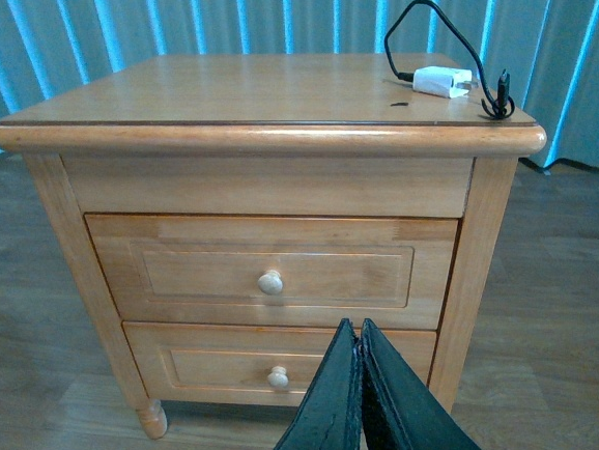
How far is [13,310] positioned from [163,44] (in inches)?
37.15

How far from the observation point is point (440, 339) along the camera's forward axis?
466 mm

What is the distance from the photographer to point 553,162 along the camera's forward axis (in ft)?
5.045

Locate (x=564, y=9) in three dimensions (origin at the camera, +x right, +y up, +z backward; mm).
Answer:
(817, 664, -1254)

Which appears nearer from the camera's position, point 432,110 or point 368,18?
point 432,110

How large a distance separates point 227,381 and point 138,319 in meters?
0.141

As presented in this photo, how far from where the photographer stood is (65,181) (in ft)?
1.299

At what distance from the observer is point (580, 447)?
1.972 feet

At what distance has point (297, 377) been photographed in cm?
52.1

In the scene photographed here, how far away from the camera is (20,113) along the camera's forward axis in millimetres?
391

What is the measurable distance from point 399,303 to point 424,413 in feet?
1.283

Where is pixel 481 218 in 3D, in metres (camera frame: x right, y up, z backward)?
(0.170, 0.006, -0.379)

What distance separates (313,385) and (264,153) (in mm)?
299

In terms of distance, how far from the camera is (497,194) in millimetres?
365

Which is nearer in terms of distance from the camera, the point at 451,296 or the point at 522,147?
the point at 522,147

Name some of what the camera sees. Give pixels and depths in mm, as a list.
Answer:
- closed drawer [272, 272]: 433 mm

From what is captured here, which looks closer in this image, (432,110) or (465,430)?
(432,110)

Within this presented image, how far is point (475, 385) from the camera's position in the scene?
2.301ft
